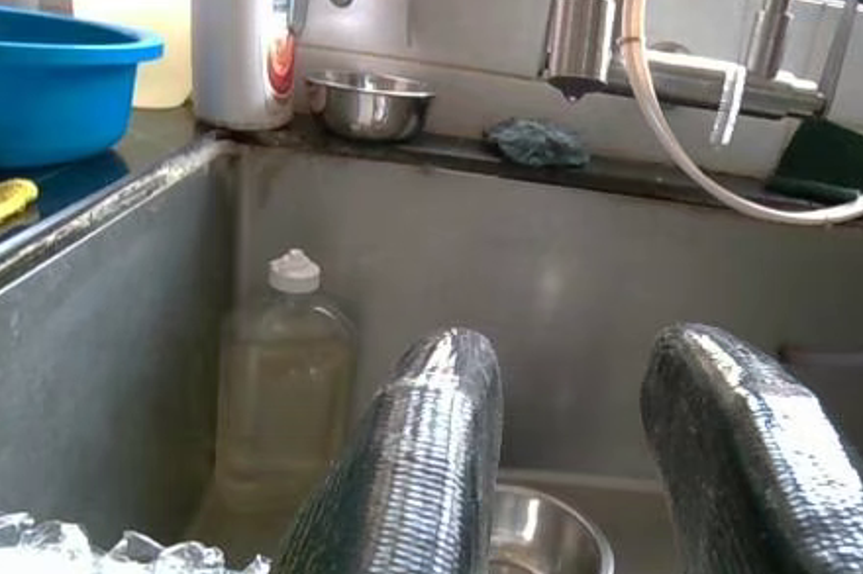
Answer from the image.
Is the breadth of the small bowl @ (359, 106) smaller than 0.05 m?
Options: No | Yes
No
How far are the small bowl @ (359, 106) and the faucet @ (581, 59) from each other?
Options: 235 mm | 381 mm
235 mm
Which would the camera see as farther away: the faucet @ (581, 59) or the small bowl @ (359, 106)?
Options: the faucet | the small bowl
the small bowl
